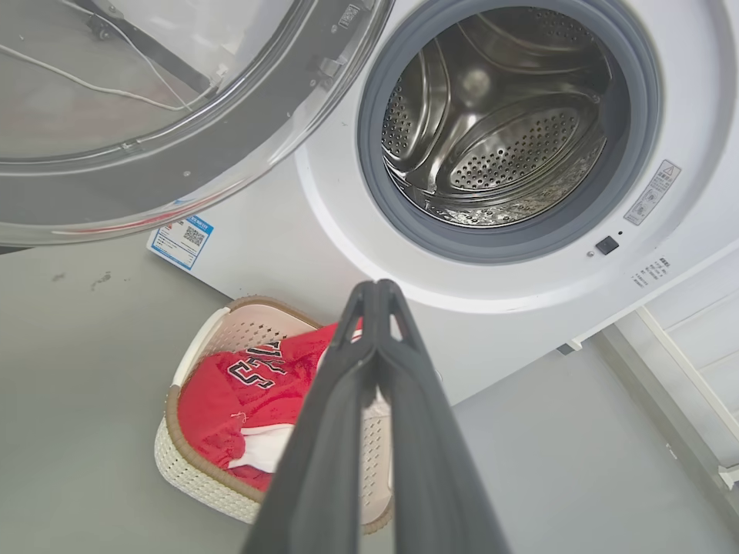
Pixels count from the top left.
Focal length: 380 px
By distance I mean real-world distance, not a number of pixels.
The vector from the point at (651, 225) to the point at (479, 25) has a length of 18.3 in.
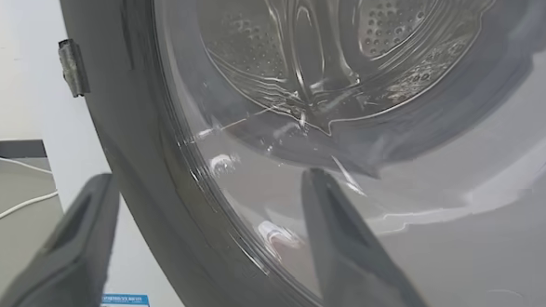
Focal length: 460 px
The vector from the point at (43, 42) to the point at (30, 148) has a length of 33.1 in.
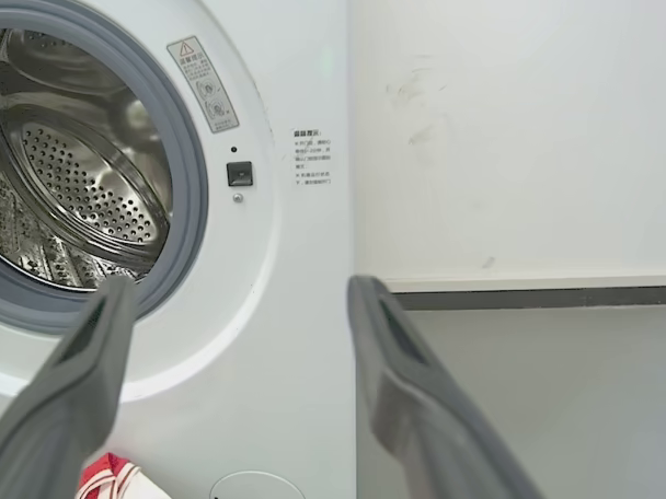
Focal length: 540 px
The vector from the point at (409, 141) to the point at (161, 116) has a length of 26.2 in.
